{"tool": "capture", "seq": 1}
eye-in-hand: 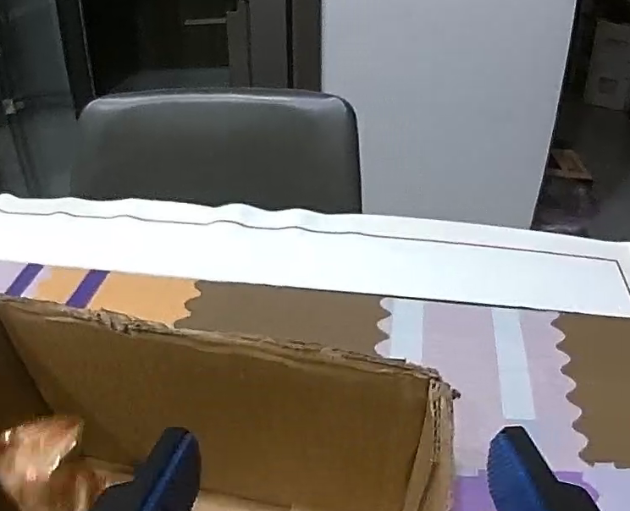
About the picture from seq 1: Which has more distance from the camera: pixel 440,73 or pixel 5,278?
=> pixel 440,73
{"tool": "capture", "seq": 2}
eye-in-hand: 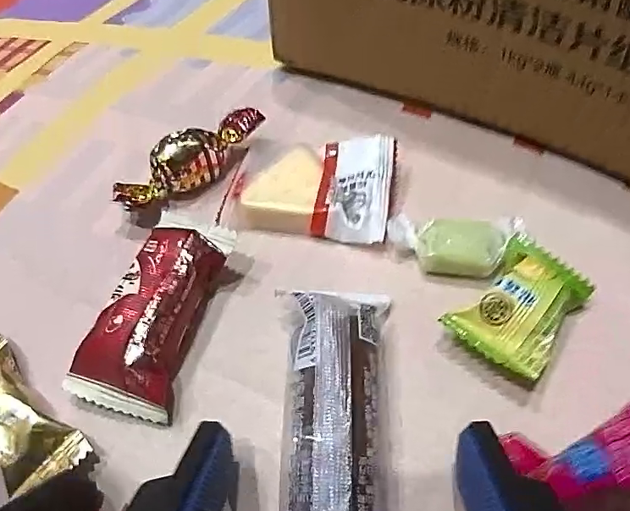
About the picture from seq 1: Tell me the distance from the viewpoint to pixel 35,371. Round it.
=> 10 inches
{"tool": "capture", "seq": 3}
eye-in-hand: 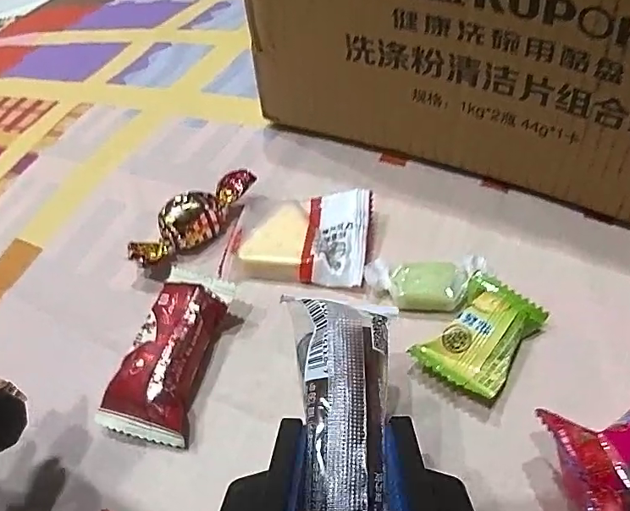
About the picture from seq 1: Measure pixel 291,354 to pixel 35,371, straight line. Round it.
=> 6 inches
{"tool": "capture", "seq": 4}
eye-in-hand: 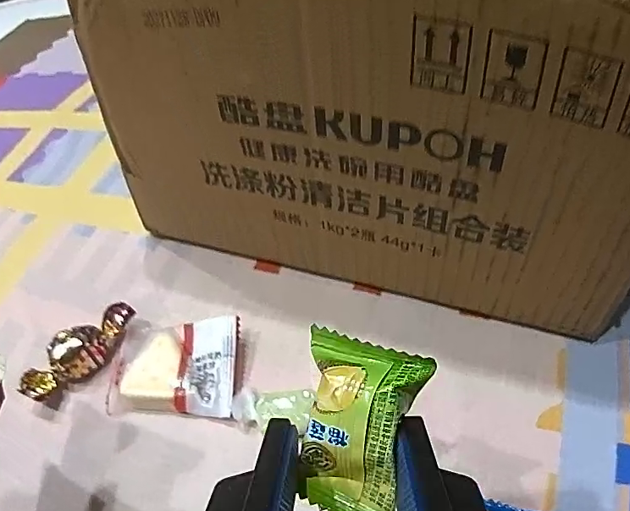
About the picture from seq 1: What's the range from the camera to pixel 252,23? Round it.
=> 55 inches
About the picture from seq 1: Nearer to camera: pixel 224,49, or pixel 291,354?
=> pixel 291,354
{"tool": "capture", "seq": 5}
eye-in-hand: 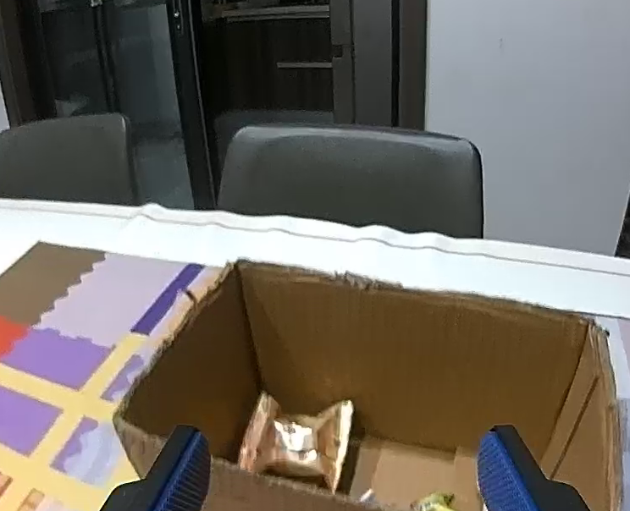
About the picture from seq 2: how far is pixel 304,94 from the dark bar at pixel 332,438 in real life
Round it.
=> 6 inches
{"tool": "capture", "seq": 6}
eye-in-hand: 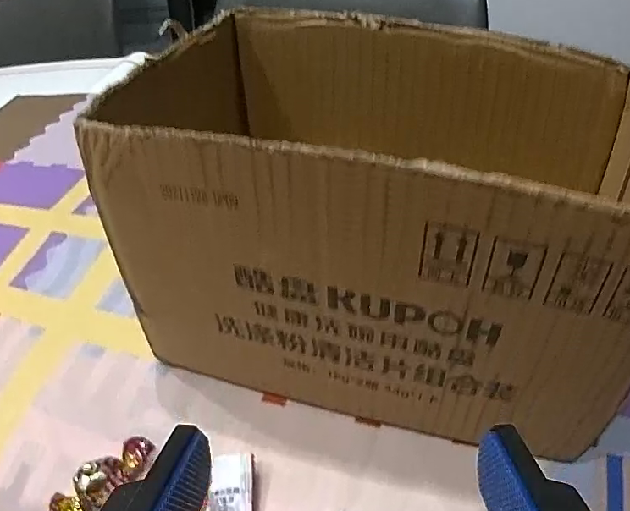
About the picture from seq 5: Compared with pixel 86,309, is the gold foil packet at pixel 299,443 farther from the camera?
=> no
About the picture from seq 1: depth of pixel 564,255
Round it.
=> 20 inches
